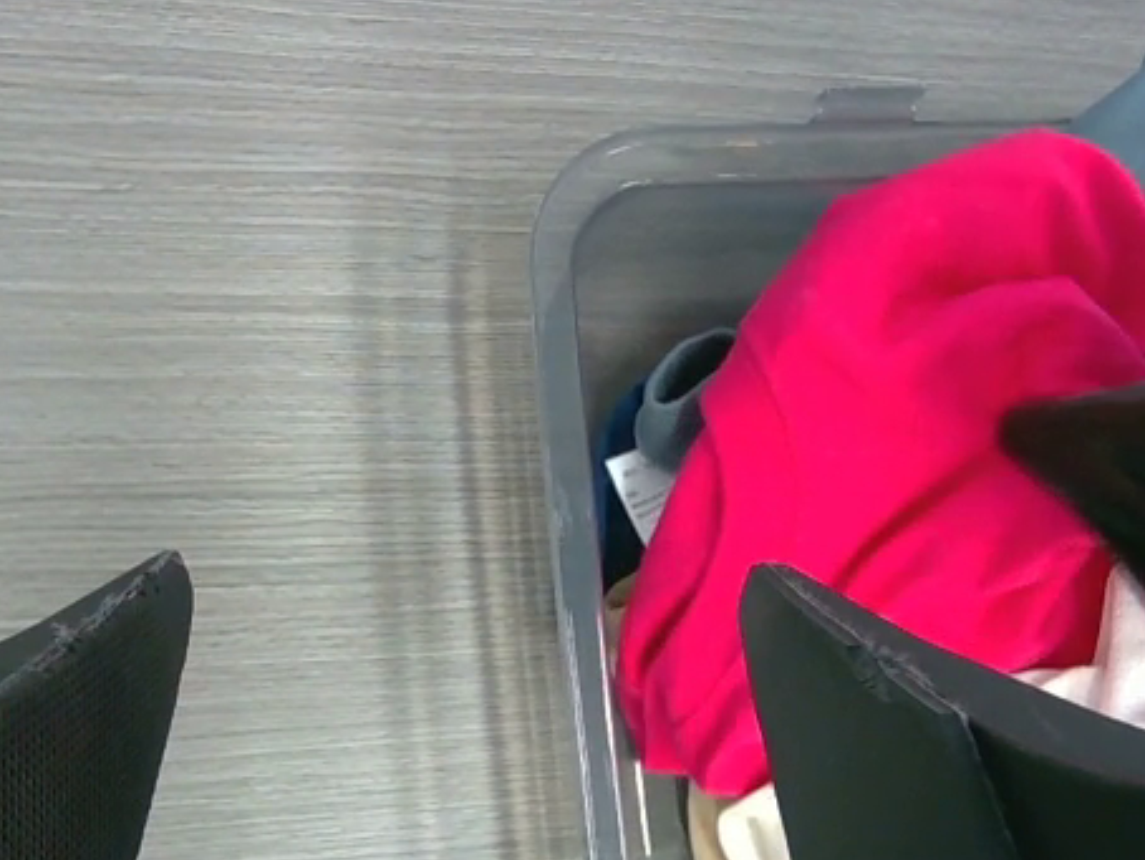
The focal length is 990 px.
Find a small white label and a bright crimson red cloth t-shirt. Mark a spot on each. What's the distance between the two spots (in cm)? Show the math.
Small white label: at (641, 482), depth ≈ 34.3 cm
Bright crimson red cloth t-shirt: at (1007, 273), depth ≈ 27.6 cm
Gap across the image ≈ 11.1 cm
Depth gap = 34.3 - 27.6 = 6.7 cm
Total distance = √(gap across the image² + depth gap²) = √(11.1² + 6.7²) = 13.0 cm
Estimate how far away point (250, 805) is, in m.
0.334
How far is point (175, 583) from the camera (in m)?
0.143
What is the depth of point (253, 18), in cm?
35.6
